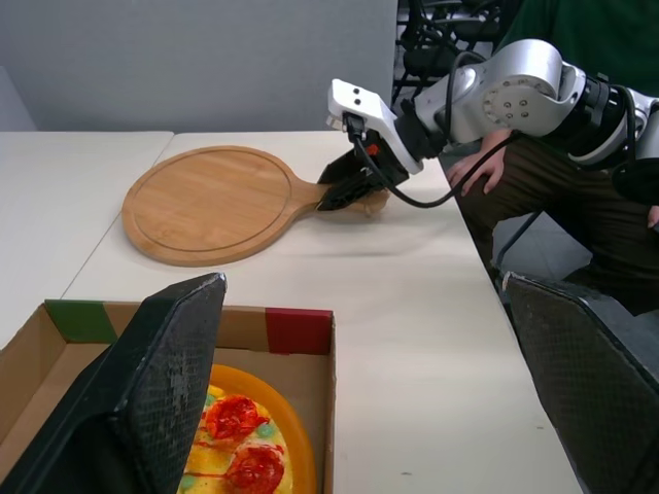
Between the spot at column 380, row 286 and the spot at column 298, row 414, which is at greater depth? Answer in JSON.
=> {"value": "spot at column 380, row 286"}
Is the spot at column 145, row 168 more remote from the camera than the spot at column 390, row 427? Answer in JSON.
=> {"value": true}
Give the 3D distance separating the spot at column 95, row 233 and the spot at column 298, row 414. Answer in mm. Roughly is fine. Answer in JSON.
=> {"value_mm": 303}
